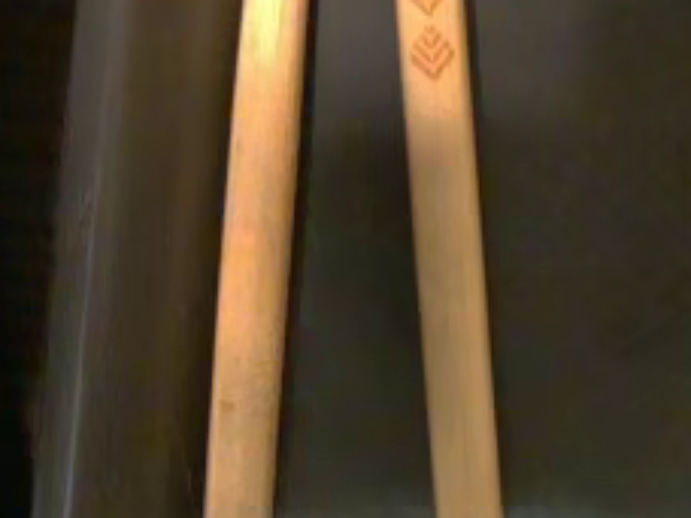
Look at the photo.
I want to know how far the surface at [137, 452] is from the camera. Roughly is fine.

around 12 cm

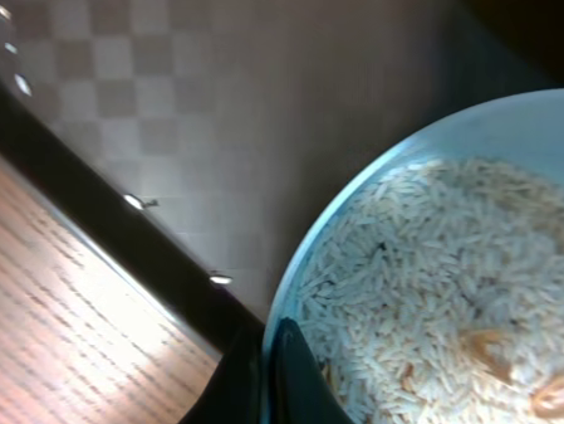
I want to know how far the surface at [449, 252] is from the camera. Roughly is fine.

around 11 cm

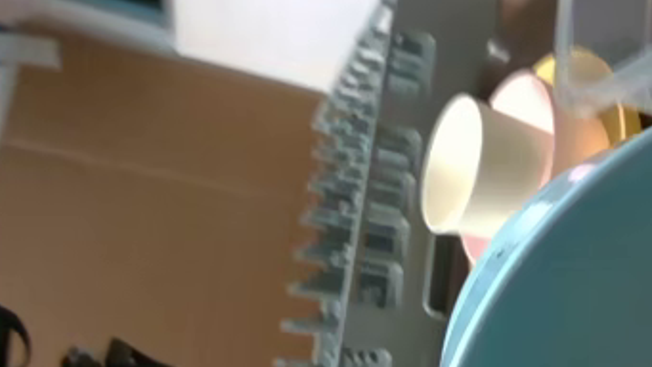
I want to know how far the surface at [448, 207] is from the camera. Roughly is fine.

around 34 cm

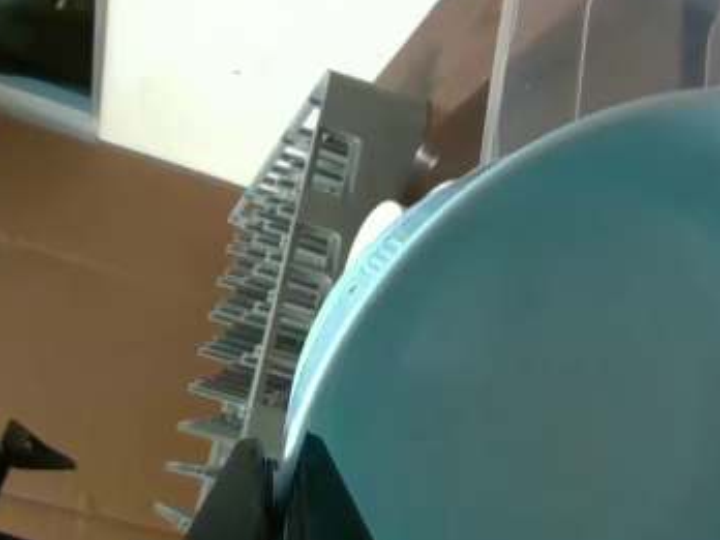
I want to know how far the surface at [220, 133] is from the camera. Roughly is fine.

around 106 cm

